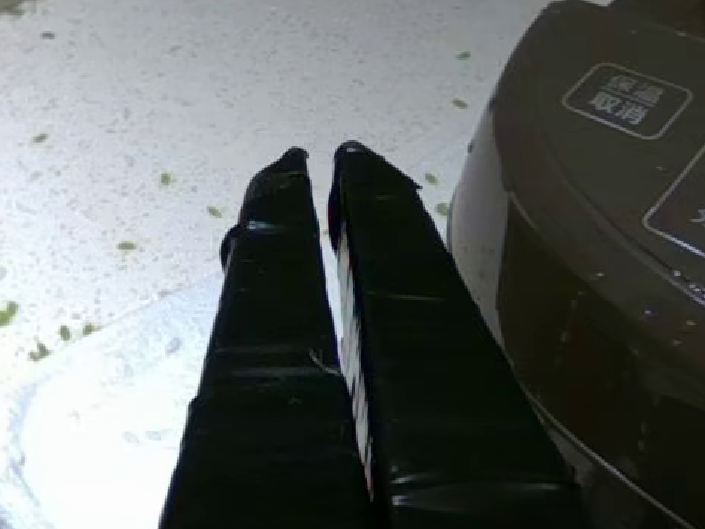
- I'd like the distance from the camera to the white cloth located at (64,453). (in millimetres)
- 357 mm
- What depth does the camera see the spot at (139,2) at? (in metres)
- 0.598 m
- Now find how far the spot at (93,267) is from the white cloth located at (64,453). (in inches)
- 4.1 in
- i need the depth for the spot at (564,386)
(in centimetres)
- 19.7 cm
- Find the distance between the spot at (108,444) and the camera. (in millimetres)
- 362 mm
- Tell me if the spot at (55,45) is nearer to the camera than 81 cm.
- yes
